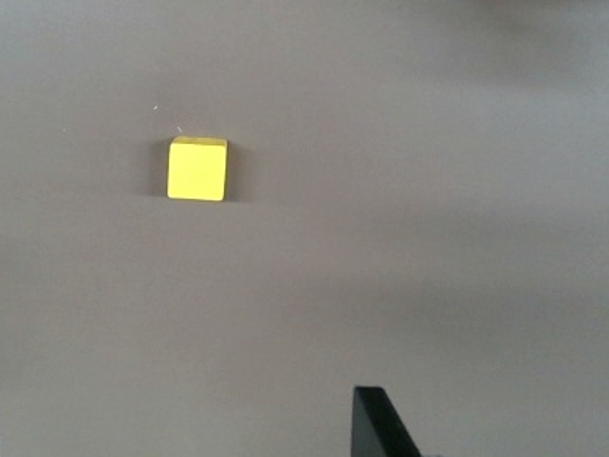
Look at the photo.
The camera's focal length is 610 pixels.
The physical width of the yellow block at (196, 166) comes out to 4.9 cm.
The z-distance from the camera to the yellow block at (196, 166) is 53.2 cm.
